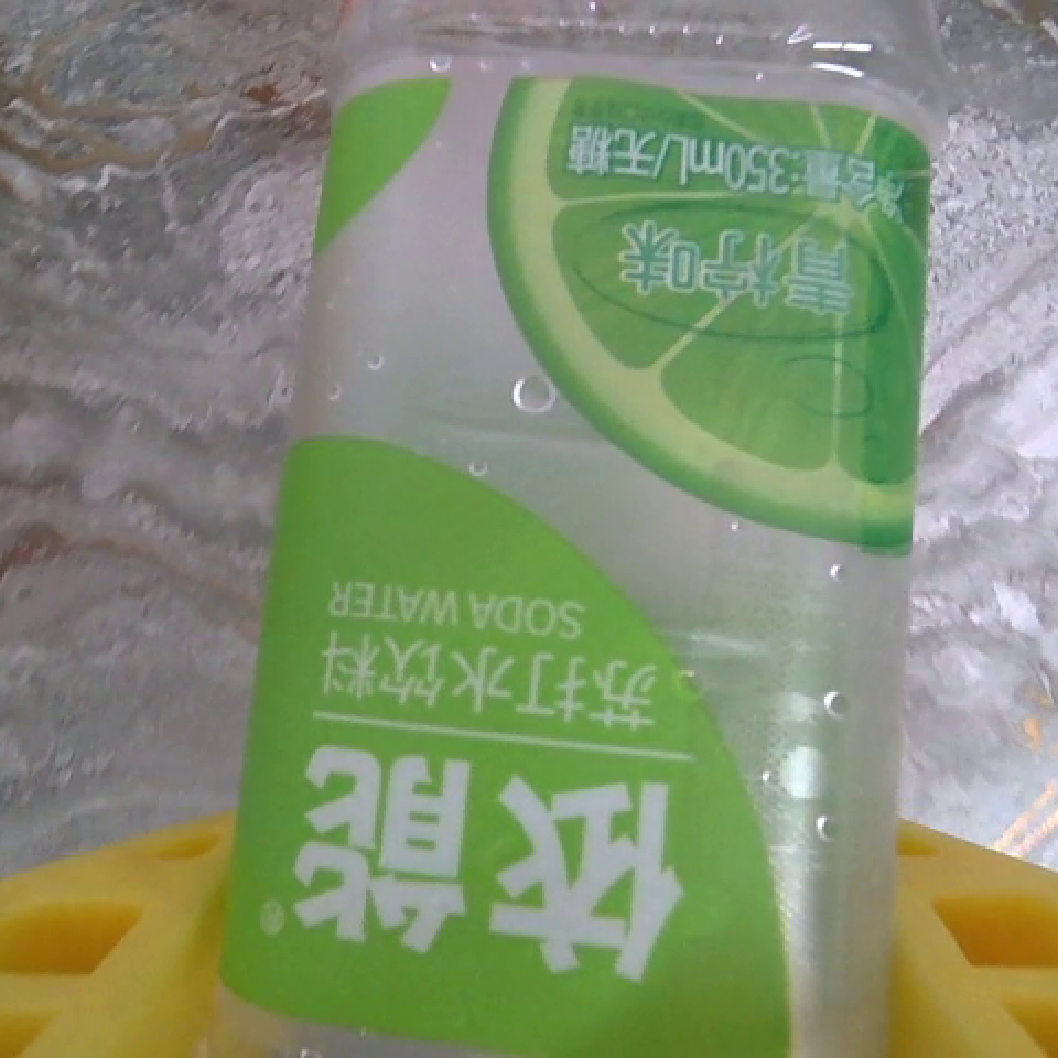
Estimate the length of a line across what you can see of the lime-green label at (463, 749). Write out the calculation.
Physical span ≈ 3.5 cm
Endpoints: (253, 722), (744, 787)
Apparent span = sqrt((744 - 253)^2 + (787 - 722)^2) = 495 px
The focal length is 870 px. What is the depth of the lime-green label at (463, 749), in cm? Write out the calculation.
Distance from the camera = focal length * physical span / apparent span = 870 * 3.5 / 495 = 6.2 cm
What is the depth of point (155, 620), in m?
0.140
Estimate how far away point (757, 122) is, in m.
0.067
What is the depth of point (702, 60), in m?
0.068
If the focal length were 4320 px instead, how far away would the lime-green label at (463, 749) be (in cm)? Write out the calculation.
Distance from the camera = focal length * physical span / apparent span = 4320 * 3.5 / 495 = 30.5 cm
